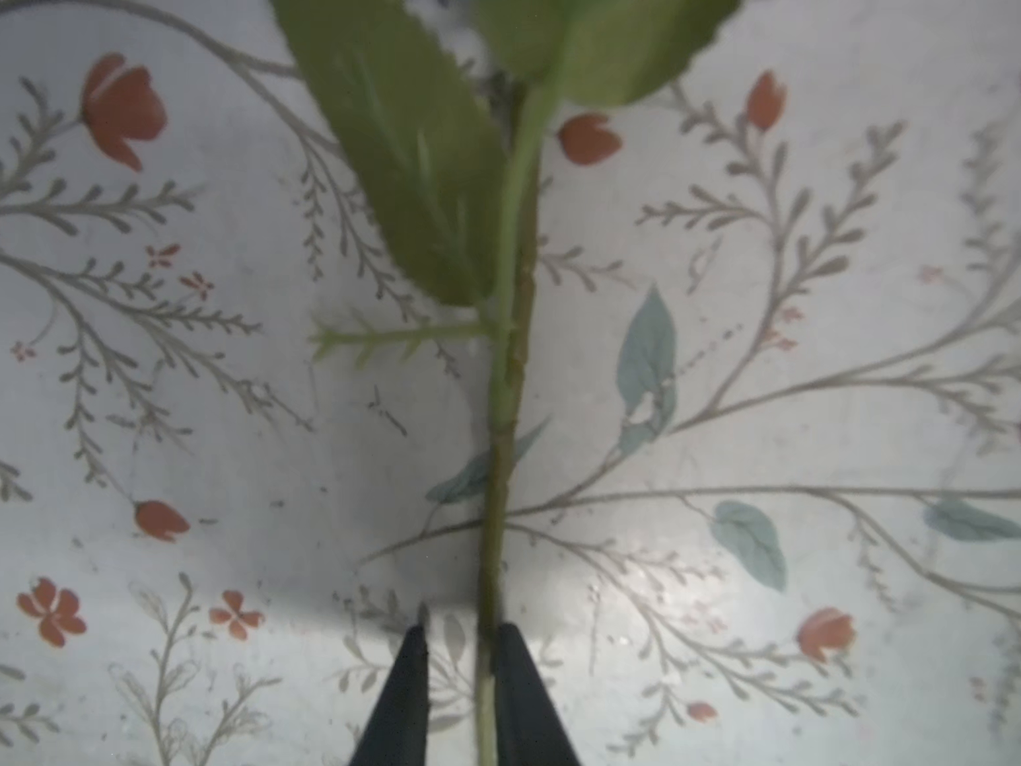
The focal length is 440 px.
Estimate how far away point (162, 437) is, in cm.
9.2
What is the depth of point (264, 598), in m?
0.10
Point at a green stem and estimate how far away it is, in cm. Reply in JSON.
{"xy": [535, 103], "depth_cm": 7.2}
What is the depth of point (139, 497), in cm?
9.6
